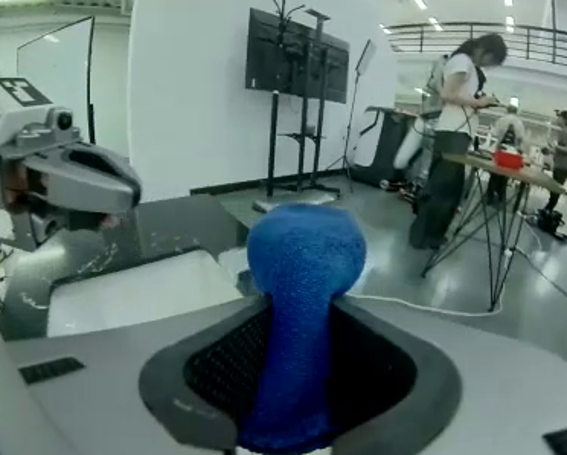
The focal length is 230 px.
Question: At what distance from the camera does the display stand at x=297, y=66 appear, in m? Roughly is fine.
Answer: 1.70 m

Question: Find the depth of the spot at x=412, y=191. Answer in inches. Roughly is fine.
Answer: 97 in

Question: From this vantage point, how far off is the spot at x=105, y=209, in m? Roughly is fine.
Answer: 0.16 m

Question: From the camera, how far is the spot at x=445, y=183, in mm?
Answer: 1284 mm

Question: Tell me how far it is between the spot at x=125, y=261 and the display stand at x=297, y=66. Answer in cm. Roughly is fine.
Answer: 201 cm

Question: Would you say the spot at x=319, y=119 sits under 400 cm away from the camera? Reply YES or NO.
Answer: YES

